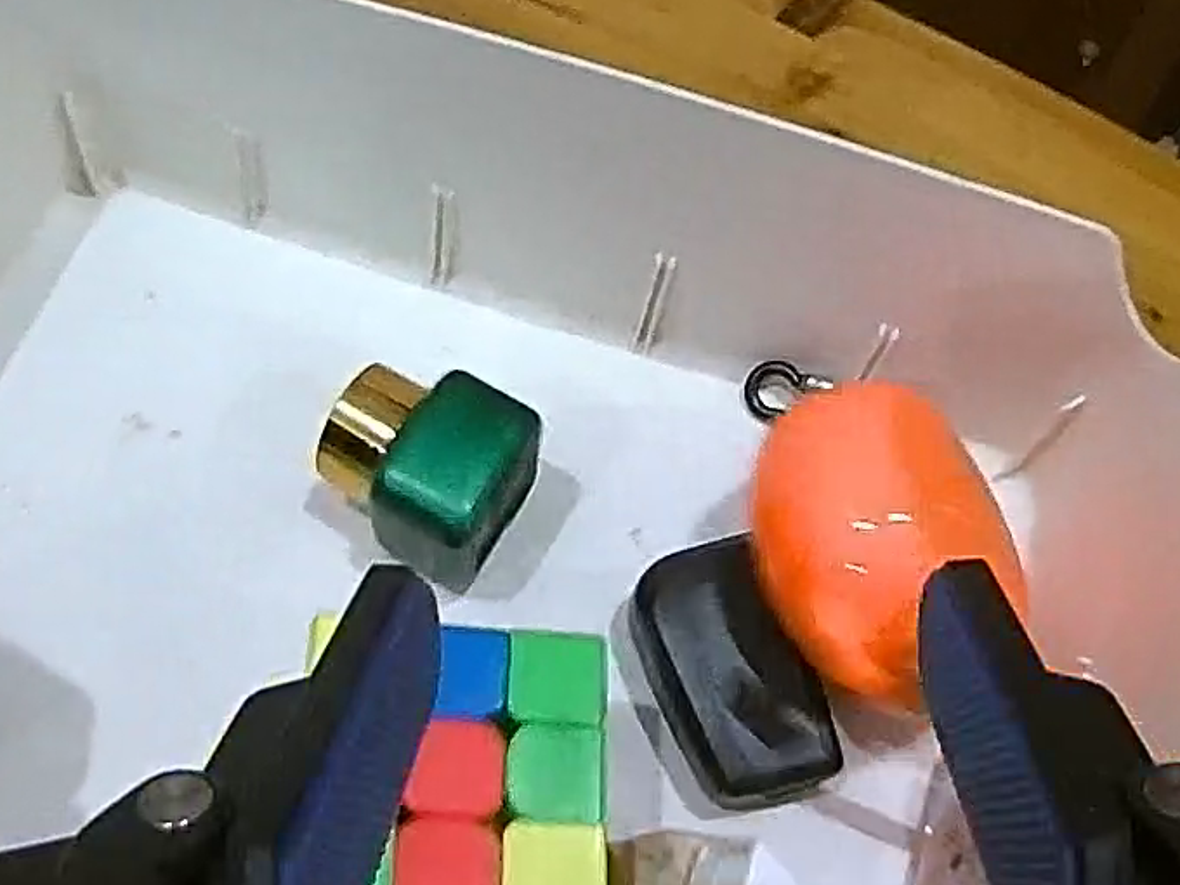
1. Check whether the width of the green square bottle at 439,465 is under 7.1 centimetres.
yes
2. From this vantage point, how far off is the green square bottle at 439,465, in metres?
0.222 metres
